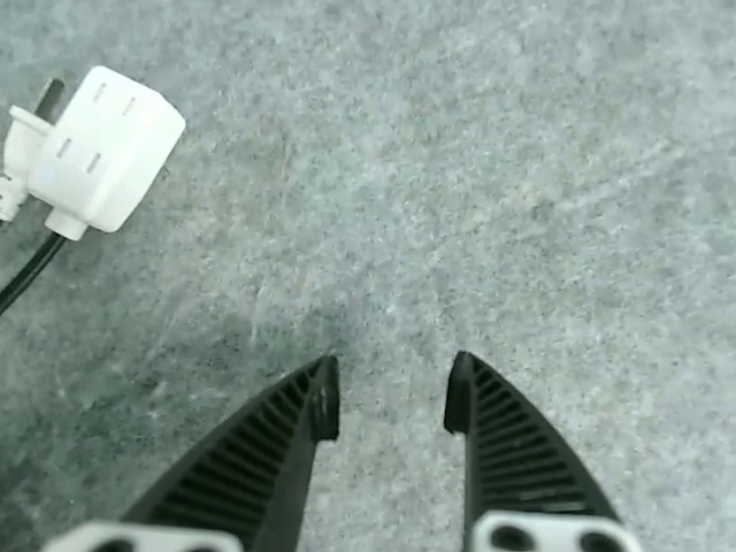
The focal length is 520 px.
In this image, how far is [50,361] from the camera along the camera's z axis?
18.1 centimetres

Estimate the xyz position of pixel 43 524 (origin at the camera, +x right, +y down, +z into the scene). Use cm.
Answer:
(-11.4, 8.3, 17.4)

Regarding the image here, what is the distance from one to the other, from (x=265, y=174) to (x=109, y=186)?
0.049 m

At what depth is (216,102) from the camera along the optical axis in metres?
0.188

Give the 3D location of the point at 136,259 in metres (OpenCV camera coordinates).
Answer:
(-0.086, -0.006, 0.183)

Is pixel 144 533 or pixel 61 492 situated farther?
pixel 61 492

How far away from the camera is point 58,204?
0.548 ft

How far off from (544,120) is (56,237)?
6.82 inches

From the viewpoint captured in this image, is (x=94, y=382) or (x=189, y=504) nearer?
(x=189, y=504)

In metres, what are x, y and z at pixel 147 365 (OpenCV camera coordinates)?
(-0.080, 0.030, 0.178)

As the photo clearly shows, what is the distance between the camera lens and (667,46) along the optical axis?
17.8 centimetres

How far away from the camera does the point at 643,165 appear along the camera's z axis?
0.173 meters

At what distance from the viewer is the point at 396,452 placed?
0.168 m

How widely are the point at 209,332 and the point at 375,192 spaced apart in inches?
2.93

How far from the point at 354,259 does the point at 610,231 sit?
85 millimetres

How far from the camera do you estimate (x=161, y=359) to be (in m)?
0.178

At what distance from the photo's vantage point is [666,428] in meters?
0.162

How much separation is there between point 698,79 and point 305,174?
0.452ft

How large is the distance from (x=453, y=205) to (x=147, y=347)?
4.55 inches

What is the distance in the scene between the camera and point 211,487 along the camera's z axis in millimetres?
85
